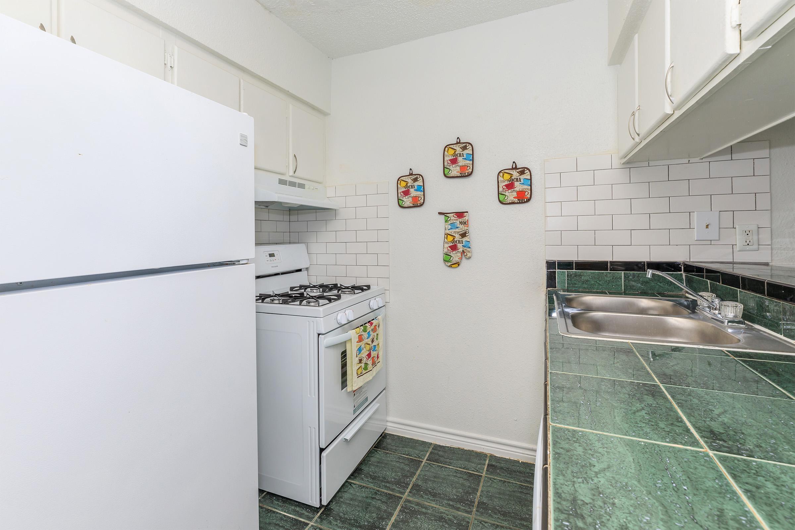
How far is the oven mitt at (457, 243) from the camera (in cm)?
219.1
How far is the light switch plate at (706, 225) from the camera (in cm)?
175.1
